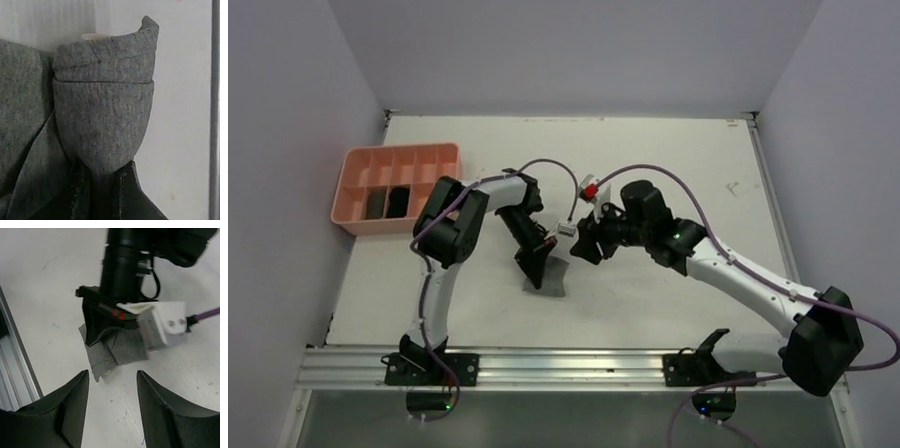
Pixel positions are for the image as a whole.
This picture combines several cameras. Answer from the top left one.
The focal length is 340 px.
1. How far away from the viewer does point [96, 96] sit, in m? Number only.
0.126
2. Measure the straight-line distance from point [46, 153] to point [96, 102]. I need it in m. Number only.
0.031
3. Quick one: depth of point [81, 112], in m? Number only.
0.129
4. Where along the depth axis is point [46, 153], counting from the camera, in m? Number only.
0.138
